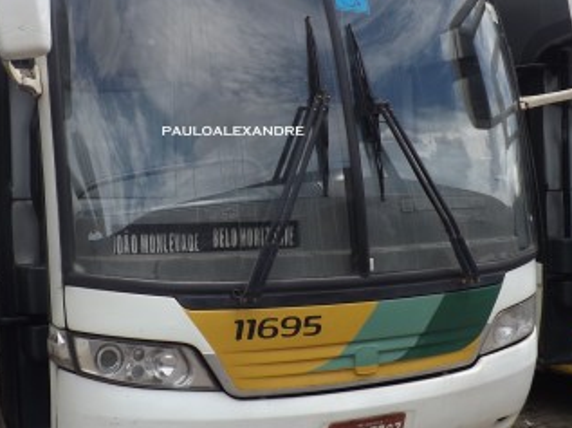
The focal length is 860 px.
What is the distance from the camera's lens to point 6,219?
3.80 meters

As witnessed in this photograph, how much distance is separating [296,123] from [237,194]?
0.44 metres

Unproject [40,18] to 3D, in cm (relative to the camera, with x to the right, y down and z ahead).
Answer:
(-95, -75, 322)

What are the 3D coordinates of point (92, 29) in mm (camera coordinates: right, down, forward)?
(-822, -786, 3579)

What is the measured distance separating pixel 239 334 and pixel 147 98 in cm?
107

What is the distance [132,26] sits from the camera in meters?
3.65

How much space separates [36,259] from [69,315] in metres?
0.47

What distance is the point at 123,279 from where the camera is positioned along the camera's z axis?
3.43 m

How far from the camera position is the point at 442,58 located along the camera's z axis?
4443 mm

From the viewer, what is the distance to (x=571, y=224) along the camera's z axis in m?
6.45

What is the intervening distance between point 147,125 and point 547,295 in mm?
3762

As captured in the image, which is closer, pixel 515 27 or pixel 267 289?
pixel 267 289

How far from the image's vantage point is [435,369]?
408 cm

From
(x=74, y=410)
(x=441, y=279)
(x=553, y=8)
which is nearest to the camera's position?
(x=74, y=410)

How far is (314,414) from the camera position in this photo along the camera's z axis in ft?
12.0

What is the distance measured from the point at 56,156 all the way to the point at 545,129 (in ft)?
13.6

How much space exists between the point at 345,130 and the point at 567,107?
3.14m

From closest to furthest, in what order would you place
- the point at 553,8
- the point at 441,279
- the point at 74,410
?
1. the point at 74,410
2. the point at 441,279
3. the point at 553,8

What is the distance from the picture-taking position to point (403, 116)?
13.7 ft

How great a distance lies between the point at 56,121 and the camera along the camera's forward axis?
347cm

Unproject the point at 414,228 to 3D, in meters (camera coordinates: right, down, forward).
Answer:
(0.59, 0.07, 4.08)

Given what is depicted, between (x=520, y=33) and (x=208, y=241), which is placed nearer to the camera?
(x=208, y=241)

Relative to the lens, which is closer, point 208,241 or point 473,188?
point 208,241
